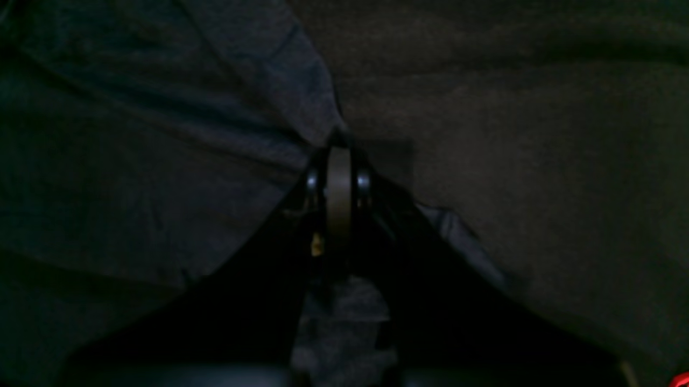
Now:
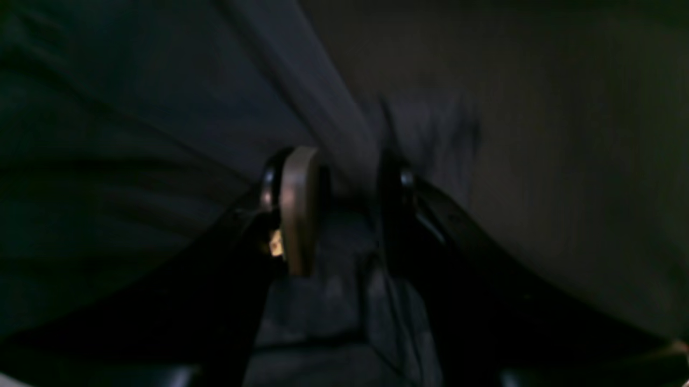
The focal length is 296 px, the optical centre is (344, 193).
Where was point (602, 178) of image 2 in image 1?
[646, 232]
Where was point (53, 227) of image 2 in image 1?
[66, 303]
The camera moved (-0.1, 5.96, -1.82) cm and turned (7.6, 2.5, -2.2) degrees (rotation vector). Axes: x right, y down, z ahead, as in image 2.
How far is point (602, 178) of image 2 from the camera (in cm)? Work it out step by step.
Same point in image 1: (646, 232)
Lens distortion: small
Corrected for the turn = (646, 232) rotated by (-7.6, -2.5, 2.2) degrees = (626, 282)
Shift in y = 282 − 178 = 104 px
Pixels from centre = 282 − 193 = 89 px
Depth = (focal length × move down − pixels from centre × move ahead) ÷ shift = (296 × 5.96 − 89 × (-1.82)) ÷ 104 = (1764.16 − (-161.98)) ÷ 104 = 1926.14 ÷ 104 = 18.5 cm
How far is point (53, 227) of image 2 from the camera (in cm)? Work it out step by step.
Same point in image 1: (66, 303)
Lens distortion: small
Corrected for the turn = (66, 303) rotated by (-7.6, -2.5, 2.2) degrees = (17, 344)
Shift in y = 344 − 227 = 117 px
Pixels from centre = 344 − 193 = 151 px
Depth = (focal length × move down − pixels from centre × move ahead) ÷ shift = (296 × 5.96 − 151 × (-1.82)) ÷ 117 = (1764.16 − (-274.82)) ÷ 117 = 2038.98 ÷ 117 = 17.4 cm
